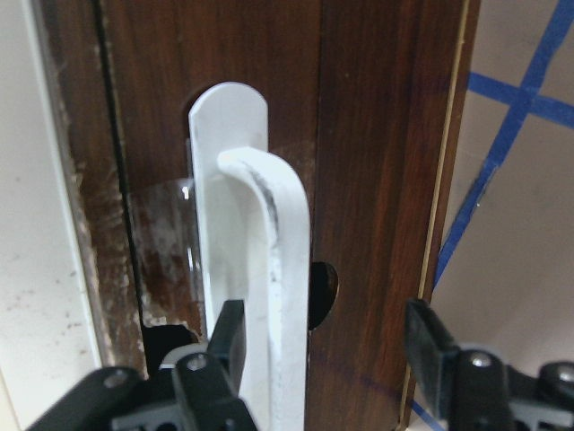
Input: Should the hand be moved left or right to match up with the handle @ (270,270)?
Output: left
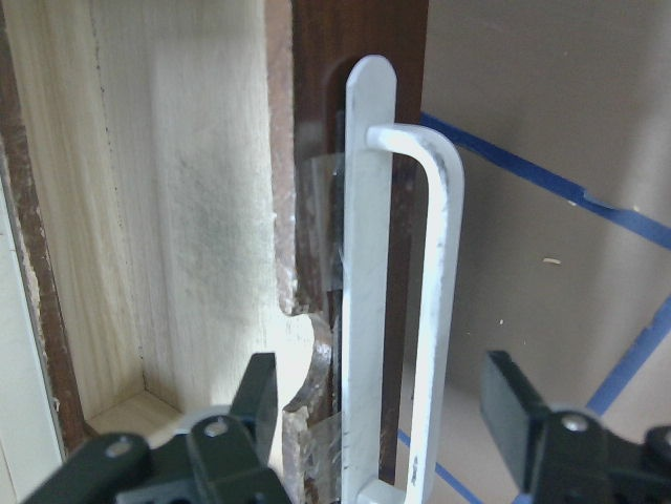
Input: Should the hand be moved left or right to match up with the handle @ (434,274)?
Output: right
